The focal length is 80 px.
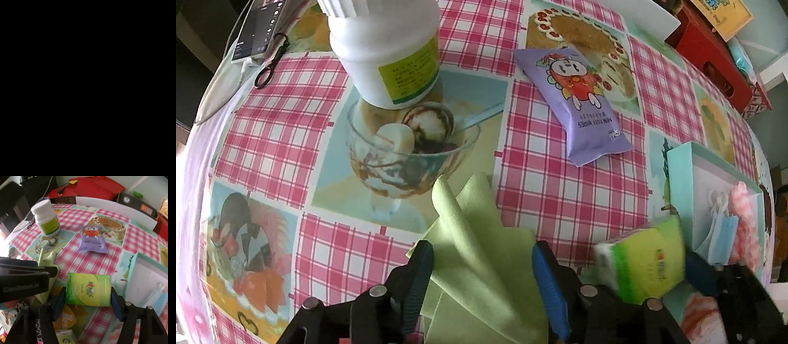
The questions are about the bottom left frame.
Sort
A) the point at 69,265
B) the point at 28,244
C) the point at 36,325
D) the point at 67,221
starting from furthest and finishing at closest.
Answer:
the point at 67,221 → the point at 28,244 → the point at 69,265 → the point at 36,325

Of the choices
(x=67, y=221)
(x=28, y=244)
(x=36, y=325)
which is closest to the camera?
(x=36, y=325)

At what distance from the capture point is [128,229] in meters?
0.203

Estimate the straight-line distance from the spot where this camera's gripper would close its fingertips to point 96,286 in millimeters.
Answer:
31

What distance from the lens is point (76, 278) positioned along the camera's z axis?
0.348 feet

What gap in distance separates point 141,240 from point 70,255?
201 mm

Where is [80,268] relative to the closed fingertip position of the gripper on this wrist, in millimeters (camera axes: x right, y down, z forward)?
(-12, -31, 27)

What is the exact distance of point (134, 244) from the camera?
0.575 ft

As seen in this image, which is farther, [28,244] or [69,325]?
[28,244]

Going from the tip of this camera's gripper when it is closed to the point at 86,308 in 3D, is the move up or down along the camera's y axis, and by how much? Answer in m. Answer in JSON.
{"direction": "down", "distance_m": 0.032}

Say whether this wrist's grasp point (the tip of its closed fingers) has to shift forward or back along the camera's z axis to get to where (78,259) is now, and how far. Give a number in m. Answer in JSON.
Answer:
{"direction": "forward", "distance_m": 0.038}

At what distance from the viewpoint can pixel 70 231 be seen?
0.212 meters

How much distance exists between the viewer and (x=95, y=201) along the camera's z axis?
29.5 centimetres

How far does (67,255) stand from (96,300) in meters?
0.113

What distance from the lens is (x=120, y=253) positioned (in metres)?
0.164

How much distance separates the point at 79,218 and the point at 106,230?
100 mm

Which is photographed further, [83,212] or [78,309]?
[83,212]

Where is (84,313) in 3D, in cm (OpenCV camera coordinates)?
(0.1, 8.7, 11.0)

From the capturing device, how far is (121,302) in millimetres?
72

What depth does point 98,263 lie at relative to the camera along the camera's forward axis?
0.510ft

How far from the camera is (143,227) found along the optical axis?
21.2cm

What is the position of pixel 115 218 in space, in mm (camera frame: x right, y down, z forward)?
(104, -144, 230)

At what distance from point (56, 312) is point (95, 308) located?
0.072m

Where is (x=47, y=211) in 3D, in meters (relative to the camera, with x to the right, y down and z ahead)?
(-0.084, -0.114, 0.142)

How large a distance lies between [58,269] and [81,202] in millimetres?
366

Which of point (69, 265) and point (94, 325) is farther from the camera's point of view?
point (69, 265)

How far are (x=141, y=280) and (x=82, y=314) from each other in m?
0.131
